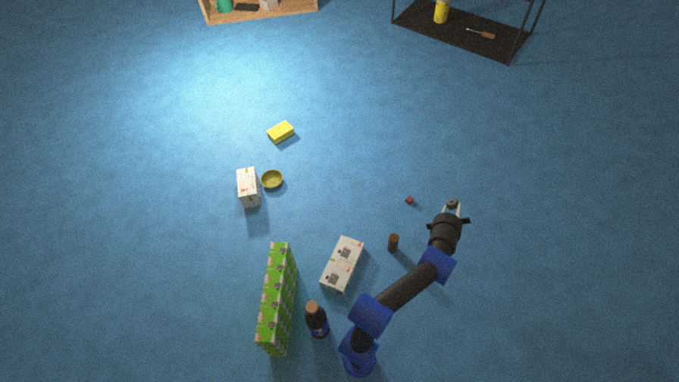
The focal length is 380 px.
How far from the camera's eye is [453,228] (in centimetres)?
102.0

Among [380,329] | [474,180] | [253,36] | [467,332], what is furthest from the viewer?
[253,36]

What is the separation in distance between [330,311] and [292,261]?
0.650ft

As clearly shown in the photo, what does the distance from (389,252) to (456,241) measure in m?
0.312

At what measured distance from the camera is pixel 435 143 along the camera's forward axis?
152.9 centimetres

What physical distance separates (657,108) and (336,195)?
1.400 metres

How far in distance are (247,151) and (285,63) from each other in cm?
57.5

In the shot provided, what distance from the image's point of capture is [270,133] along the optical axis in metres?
1.555

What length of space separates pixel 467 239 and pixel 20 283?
5.030 feet

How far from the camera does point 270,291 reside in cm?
101.9

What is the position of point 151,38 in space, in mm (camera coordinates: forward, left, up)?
(2039, 1019, 830)

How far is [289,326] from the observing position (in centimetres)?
114.3

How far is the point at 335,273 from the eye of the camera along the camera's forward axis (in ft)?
3.944

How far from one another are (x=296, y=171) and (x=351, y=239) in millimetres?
385

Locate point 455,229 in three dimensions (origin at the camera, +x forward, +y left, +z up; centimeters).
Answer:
(102.5, -31.8, -10.5)

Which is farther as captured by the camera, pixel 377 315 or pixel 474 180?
pixel 474 180

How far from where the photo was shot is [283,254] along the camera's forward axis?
42.42 inches

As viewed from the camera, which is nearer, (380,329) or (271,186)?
(380,329)

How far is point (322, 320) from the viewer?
1013 millimetres

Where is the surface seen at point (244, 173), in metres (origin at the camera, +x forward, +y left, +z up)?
(1.393, 0.353, 0.063)

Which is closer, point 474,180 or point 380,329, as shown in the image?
point 380,329

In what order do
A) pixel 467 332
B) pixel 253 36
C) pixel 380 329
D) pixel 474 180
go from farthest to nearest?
pixel 253 36
pixel 474 180
pixel 467 332
pixel 380 329

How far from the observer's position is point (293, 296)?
119.7 cm
